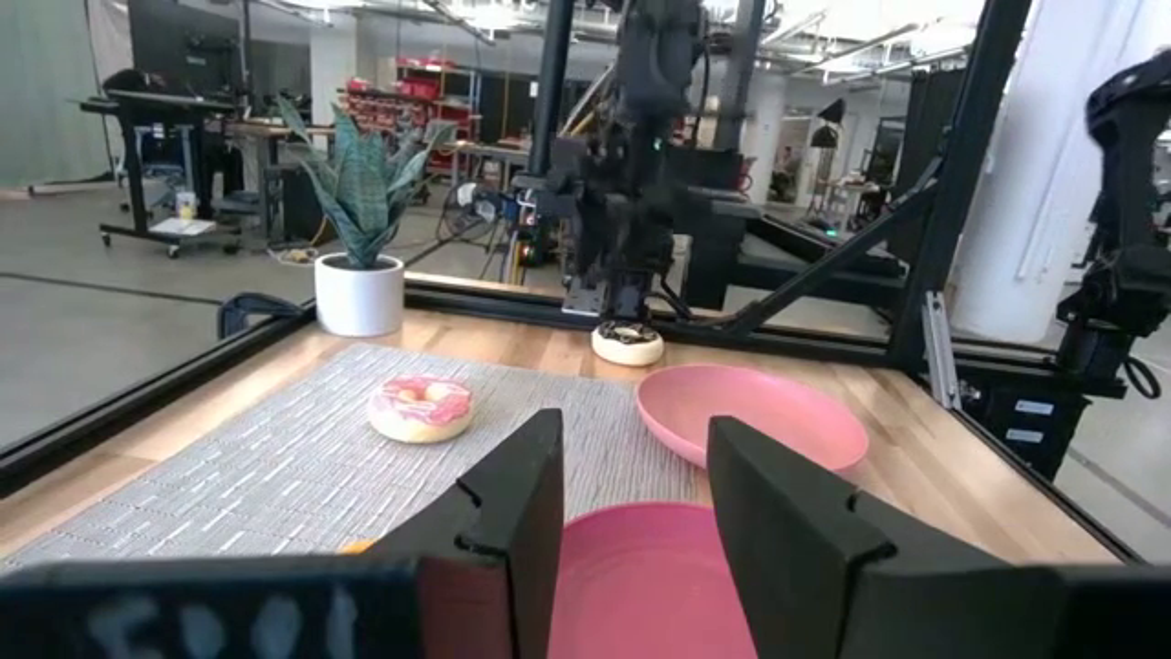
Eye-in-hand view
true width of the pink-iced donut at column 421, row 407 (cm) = 8
